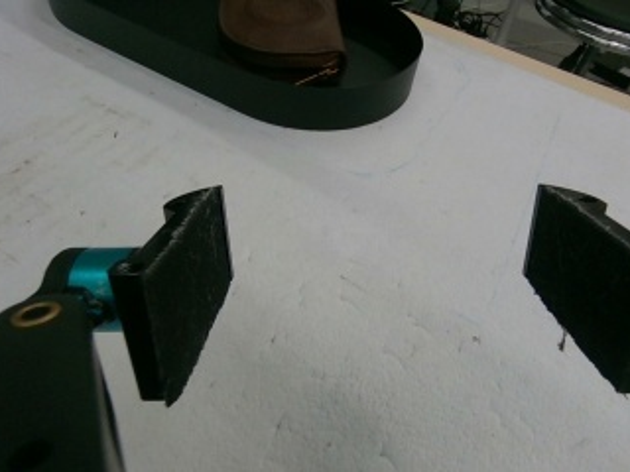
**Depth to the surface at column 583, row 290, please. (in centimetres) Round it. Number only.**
9

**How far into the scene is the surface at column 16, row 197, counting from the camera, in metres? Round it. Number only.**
0.21

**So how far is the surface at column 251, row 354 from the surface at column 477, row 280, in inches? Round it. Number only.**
4

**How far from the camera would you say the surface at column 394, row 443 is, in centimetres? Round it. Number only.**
15

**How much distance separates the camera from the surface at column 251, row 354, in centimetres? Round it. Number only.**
17

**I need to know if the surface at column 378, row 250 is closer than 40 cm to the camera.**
yes

